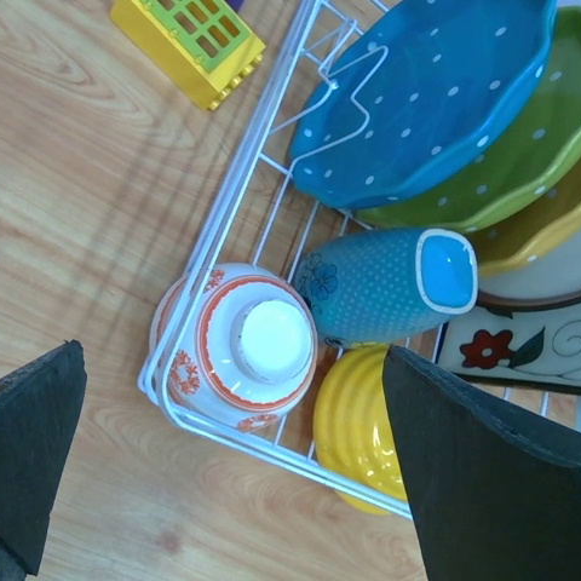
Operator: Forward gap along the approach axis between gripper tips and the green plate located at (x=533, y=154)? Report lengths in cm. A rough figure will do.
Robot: 18 cm
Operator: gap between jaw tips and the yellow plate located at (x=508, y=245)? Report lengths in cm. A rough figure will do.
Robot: 26 cm
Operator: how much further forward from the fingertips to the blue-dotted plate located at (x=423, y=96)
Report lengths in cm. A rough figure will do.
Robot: 23 cm
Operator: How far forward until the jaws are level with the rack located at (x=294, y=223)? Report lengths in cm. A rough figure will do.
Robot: 23 cm
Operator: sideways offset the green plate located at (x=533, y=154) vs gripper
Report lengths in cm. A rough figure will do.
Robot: right: 18 cm
